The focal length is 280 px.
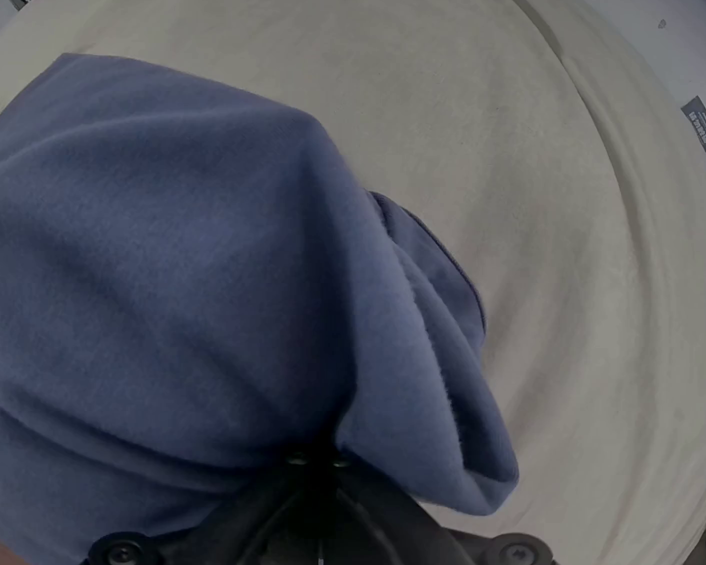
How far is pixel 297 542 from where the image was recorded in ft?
0.206

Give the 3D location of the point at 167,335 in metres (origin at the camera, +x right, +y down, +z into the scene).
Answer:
(-0.063, 0.017, 0.082)

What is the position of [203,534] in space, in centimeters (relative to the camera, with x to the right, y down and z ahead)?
(-3.2, 5.6, 4.0)

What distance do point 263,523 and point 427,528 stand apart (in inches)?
1.60

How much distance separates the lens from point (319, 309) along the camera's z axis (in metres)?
0.102

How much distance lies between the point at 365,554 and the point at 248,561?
0.031 m

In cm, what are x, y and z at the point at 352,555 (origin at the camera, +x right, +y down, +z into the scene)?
(0.3, 7.7, 5.6)

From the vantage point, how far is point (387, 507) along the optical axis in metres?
0.058

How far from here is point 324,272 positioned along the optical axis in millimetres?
103

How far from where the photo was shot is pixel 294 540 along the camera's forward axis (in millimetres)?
62

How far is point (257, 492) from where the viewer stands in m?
0.062

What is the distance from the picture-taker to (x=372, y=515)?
0.183 feet

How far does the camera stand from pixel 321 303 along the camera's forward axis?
0.102 m

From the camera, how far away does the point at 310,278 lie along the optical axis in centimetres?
10.2
